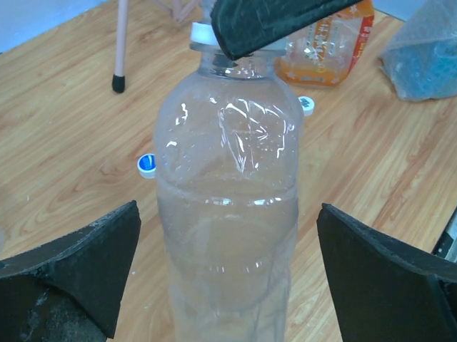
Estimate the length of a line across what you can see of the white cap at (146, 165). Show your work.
Physical span ≈ 3.2 cm
Edge pixels: (146, 154), (146, 178)
Apparent span = 178 - 154 = 24 px
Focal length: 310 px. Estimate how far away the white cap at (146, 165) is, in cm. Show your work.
Distance from the camera = focal length × physical span / apparent span = 310 × 3.2 / 24 = 41.3 cm
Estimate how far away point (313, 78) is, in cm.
46.9
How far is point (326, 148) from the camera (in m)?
0.43
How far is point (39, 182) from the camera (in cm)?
39.6
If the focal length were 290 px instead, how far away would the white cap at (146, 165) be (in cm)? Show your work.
Distance from the camera = focal length × physical span / apparent span = 290 × 3.2 / 24 = 38.7 cm
